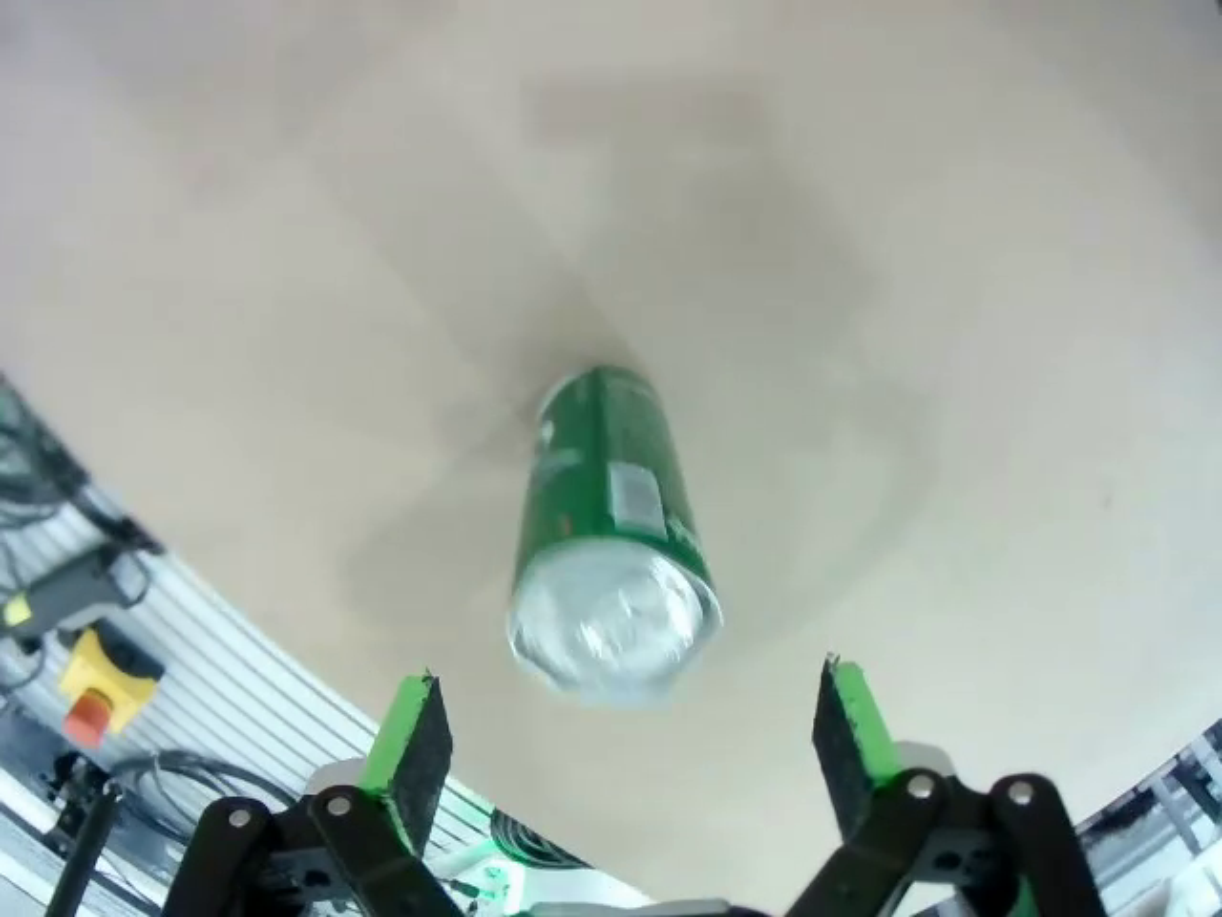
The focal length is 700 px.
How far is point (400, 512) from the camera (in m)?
0.30
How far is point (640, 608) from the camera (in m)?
0.16
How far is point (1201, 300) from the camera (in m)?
0.26
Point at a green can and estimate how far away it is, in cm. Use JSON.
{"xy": [617, 606], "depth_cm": 16.1}
